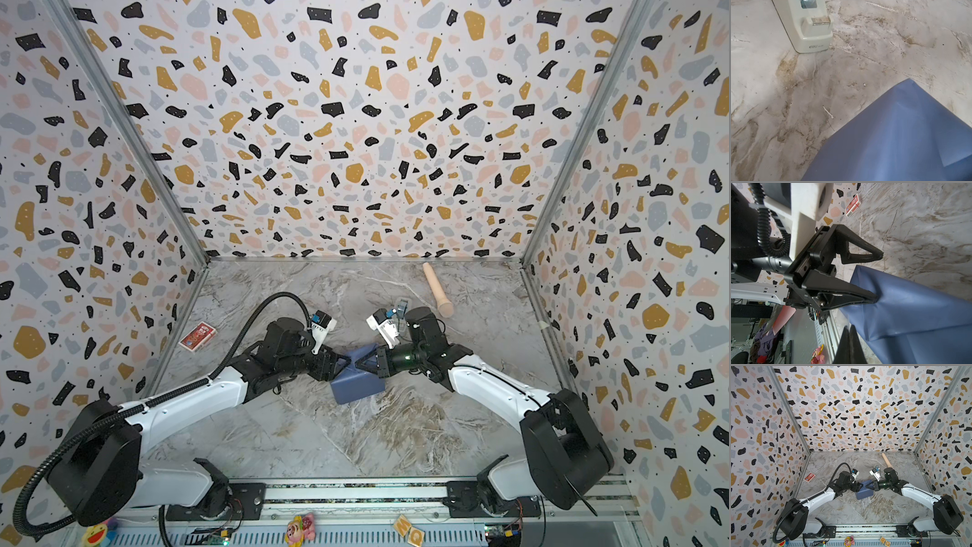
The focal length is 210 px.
- How much more distant from the viewpoint is the surface at (859, 28) than the paper at (885, 172)?
- 25.2 cm
- how far is it the surface at (859, 28) to the paper at (885, 172)
- 28.3 cm
- Check the photo: how much farther is the grey tape dispenser at (800, 2) than the surface at (739, 90)?
- 5.1 cm
- So how far away from us is the surface at (786, 93) in this picture?
- 24.2 cm
- how much behind the surface at (782, 88) is the surface at (964, 27)
- 25.5 cm
